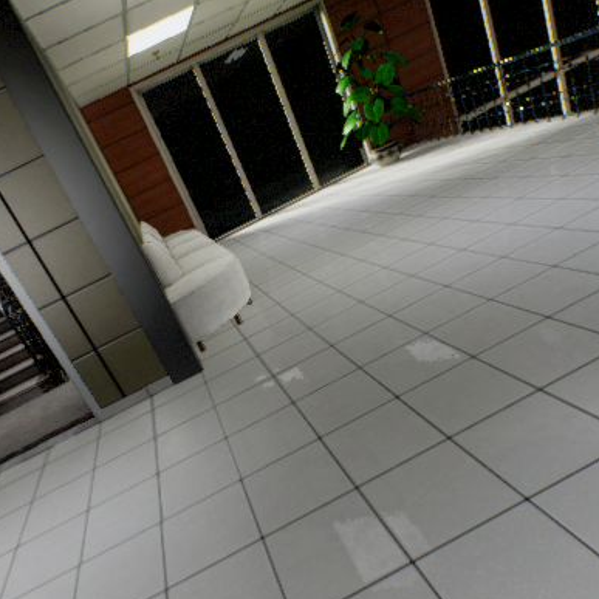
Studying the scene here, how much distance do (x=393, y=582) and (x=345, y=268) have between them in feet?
12.6

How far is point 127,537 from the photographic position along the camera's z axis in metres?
2.54

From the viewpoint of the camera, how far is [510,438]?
227 centimetres

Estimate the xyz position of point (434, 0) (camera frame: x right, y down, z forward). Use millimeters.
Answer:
(2604, -5920, 10983)

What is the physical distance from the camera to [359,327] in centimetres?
391

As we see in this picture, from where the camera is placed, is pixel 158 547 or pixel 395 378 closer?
pixel 158 547

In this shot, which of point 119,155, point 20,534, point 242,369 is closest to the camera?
point 20,534

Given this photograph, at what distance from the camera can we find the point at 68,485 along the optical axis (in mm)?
3318

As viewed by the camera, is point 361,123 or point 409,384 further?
point 361,123

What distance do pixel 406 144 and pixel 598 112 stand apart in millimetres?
4481

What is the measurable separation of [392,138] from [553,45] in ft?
13.6

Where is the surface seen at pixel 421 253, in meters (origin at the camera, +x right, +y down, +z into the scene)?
(1.12, -0.41, 4.89)

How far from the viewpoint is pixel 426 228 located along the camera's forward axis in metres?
5.53

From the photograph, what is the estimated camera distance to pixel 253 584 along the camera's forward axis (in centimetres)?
198

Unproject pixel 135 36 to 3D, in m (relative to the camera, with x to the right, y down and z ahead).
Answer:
(-2.17, -3.38, 6.57)

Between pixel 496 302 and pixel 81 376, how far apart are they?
326cm

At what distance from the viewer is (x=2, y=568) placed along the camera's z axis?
8.79 ft

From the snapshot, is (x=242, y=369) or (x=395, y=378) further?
(x=242, y=369)

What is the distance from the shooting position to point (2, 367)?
5880 mm

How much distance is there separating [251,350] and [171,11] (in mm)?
4651

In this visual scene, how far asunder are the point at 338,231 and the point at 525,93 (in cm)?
759

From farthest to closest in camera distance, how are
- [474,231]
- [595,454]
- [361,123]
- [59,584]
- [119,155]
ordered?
[361,123] → [119,155] → [474,231] → [59,584] → [595,454]

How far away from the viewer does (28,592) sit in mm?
2408
